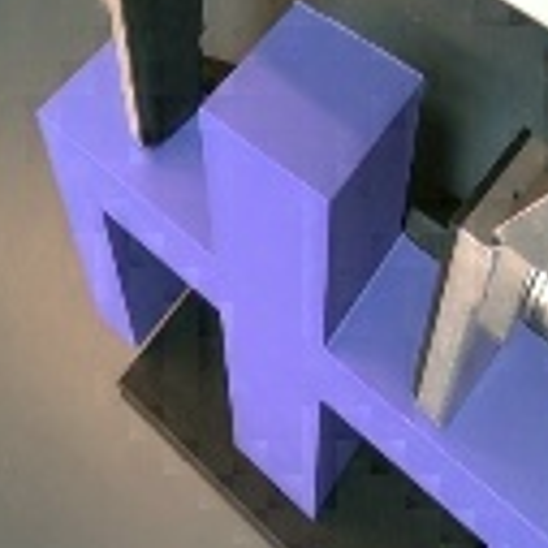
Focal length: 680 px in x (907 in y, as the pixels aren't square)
[request] Please tell me the depth of the spot at (420, 463) as seen from the camera. Give it in inches. No need to be exact.
[reply] 5
[request] Give the depth of the spot at (23, 355) relative to the camera. Give it in inches. No need to be exact.
[reply] 12
[request] Which is at a greater distance from the camera, the spot at (217, 317) or the spot at (468, 364)?
[reply] spot at (217, 317)
[request] Which sits in front relative to the camera, the spot at (532, 200) or the spot at (338, 446)?
[reply] spot at (532, 200)
[request] Estimate, in the real 3D scene, the distance from the spot at (23, 355) to the spot at (468, 364). Give it in inches. No need to be exact.
[reply] 9
[request] Please determine how far apart the spot at (532, 200) and the spot at (338, 446) are. Give it in inches. No need to be exact.
[reply] 4
[request] Can you tell how far the spot at (248, 386) is from the camera (inches)? No need to be exact.
[reply] 7
